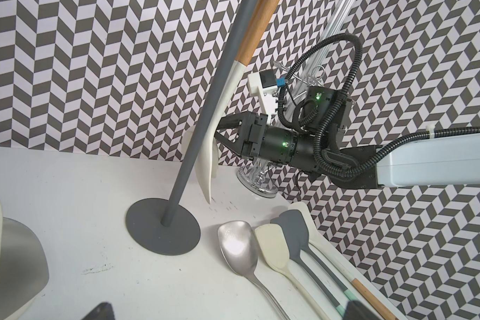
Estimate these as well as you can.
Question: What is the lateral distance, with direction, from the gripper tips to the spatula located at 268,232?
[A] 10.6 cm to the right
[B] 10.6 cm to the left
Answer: A

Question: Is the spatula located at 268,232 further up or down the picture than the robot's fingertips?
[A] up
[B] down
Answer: A

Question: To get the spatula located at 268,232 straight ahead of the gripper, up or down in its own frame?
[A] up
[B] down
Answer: B

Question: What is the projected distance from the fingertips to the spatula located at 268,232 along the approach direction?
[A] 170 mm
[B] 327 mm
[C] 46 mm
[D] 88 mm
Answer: B

